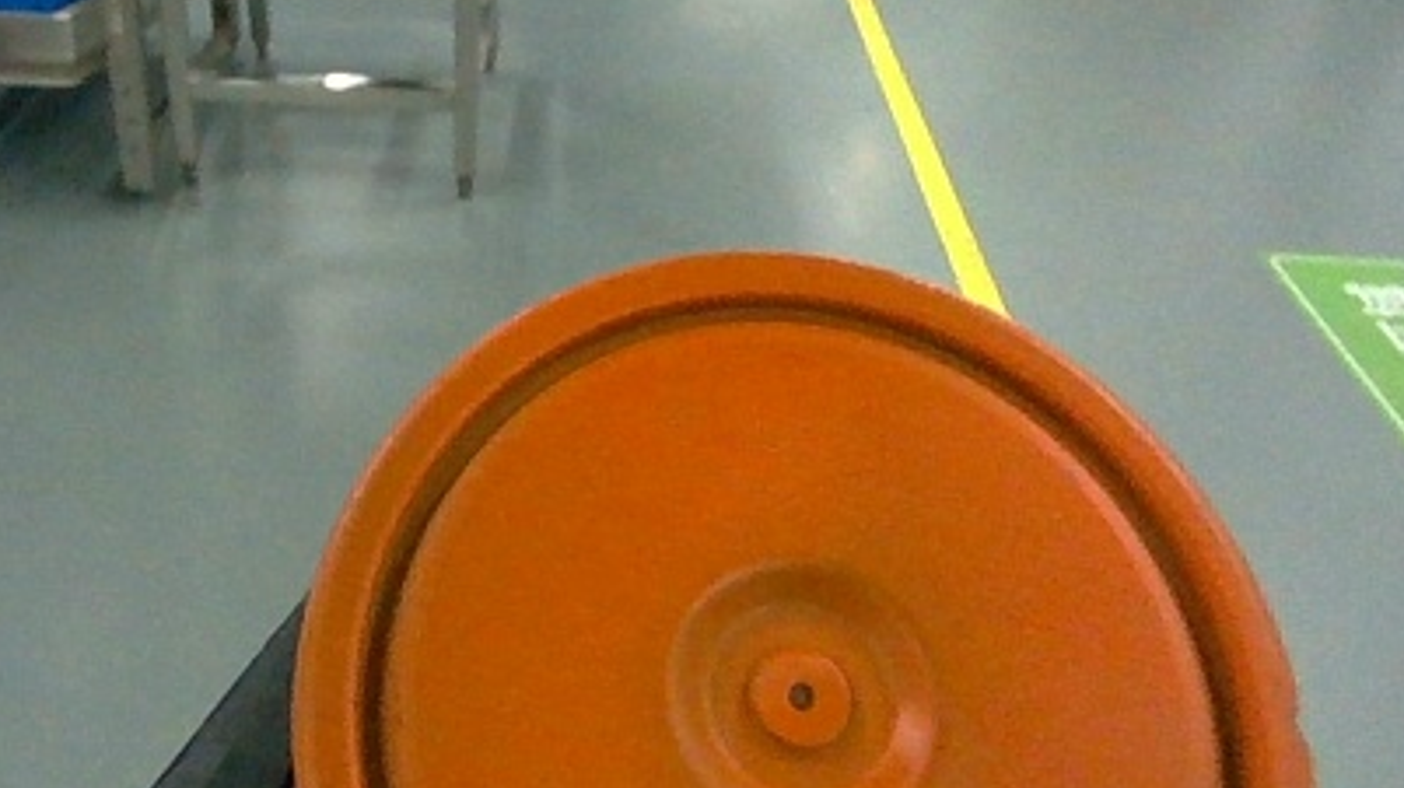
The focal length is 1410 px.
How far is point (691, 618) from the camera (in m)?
0.068
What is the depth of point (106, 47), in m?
2.158
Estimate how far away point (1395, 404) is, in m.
1.897
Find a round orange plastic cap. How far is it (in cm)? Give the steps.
Location: (800, 688)
Edge pixels: (299, 681), (1290, 681)
Size in pixels = 1290 - 299 = 991 px
True size ≈ 4.8 cm
Distance = focal length · true size / size in pixels = 1410 · 4.8 / 991 = 6.8 cm
